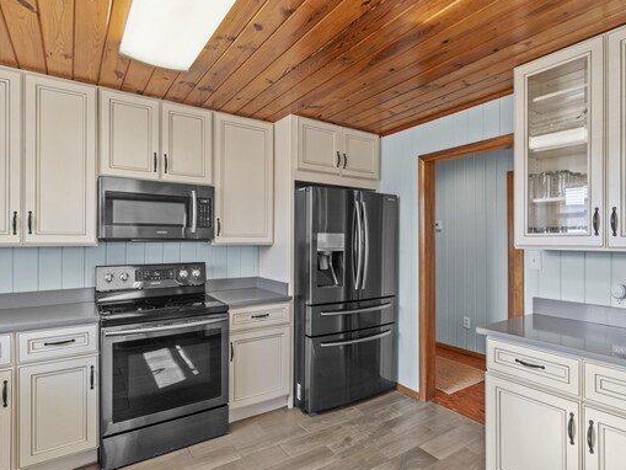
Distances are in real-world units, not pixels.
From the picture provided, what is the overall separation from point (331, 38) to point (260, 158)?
1413 millimetres

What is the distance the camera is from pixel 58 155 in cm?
245

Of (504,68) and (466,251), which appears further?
(466,251)

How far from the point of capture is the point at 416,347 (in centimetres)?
315

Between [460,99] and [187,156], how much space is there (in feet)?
6.55

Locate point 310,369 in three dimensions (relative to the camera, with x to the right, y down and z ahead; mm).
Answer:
(-15, 1024, 2877)

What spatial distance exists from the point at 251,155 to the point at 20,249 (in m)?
1.67

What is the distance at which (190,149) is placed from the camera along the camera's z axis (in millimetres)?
2864

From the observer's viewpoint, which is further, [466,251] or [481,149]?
[466,251]

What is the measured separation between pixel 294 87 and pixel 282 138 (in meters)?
0.65

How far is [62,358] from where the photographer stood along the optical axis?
85.8 inches

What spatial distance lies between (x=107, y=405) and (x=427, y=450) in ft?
6.46

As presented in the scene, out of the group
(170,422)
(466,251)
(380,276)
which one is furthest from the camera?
(466,251)

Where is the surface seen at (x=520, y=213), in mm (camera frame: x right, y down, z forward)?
(1165, -120, 2087)

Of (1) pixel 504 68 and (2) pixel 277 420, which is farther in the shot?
(2) pixel 277 420

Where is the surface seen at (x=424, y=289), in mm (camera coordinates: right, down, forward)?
(927, 453, 3100)

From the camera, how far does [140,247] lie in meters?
2.92

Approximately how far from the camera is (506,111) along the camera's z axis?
8.24ft

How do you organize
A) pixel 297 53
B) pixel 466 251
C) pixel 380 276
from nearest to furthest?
1. pixel 297 53
2. pixel 380 276
3. pixel 466 251

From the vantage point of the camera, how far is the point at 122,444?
2285 mm

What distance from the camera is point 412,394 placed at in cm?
317

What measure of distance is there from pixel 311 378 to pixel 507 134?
222 cm

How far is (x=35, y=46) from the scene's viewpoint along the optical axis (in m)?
2.07
